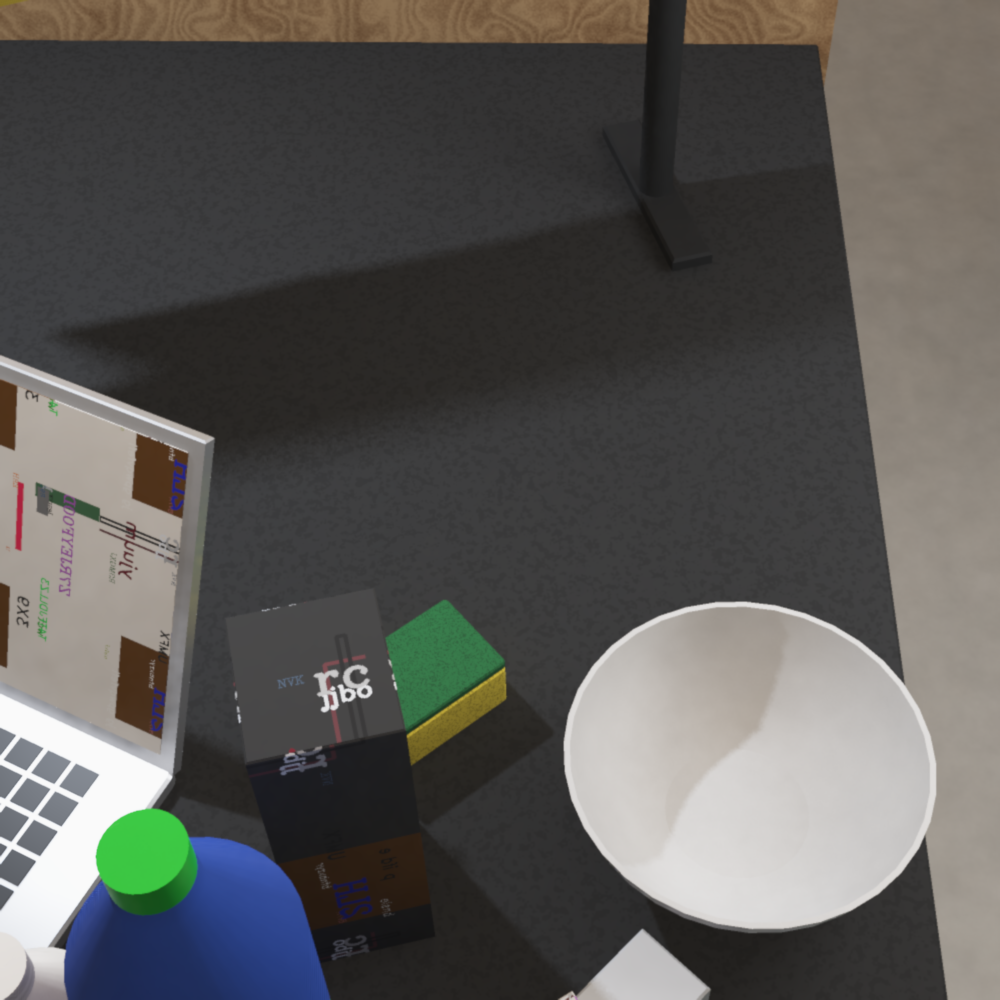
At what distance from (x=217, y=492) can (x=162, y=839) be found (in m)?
0.511

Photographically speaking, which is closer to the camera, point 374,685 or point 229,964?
point 229,964

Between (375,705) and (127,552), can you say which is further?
(127,552)

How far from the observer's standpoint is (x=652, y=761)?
85.9cm

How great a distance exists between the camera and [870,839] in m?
0.809

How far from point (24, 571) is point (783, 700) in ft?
1.385

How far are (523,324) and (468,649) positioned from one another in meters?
0.299

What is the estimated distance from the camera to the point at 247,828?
85.0 centimetres

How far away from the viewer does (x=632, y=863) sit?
802 mm

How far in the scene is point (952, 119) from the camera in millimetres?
2563

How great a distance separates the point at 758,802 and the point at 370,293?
0.467m

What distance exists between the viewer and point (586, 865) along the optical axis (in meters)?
0.831

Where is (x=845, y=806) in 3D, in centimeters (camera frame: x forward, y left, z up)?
(83.6, -18.5, -16.4)

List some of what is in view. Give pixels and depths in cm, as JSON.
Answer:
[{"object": "box", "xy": [333, 769], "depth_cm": 65.5}]

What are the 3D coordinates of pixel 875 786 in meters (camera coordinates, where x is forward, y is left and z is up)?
(0.827, -0.199, -0.152)

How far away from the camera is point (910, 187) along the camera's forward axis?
2461 millimetres

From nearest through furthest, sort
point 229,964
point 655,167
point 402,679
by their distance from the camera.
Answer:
point 229,964 < point 402,679 < point 655,167

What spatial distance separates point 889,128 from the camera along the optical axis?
2.553 m
